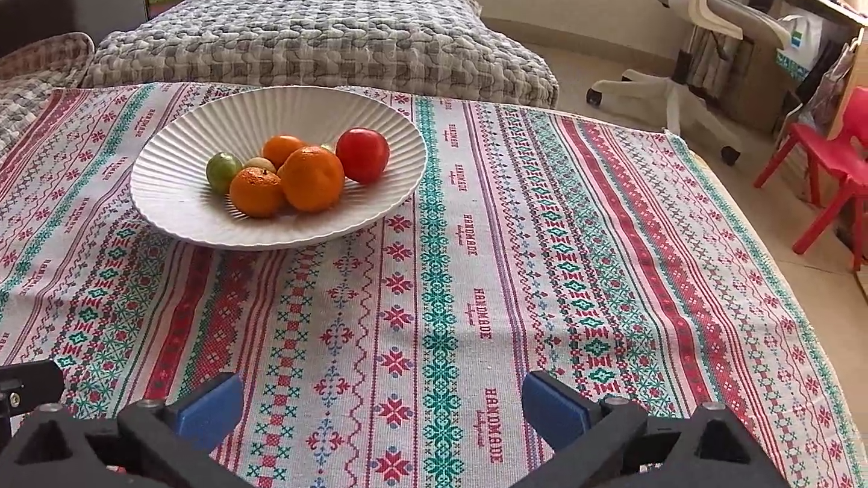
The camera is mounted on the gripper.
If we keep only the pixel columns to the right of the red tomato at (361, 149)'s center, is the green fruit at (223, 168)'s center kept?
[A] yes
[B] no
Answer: [B] no
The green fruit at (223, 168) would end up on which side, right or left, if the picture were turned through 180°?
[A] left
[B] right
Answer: [B] right
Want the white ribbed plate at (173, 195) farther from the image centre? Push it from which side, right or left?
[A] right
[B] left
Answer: [A] right
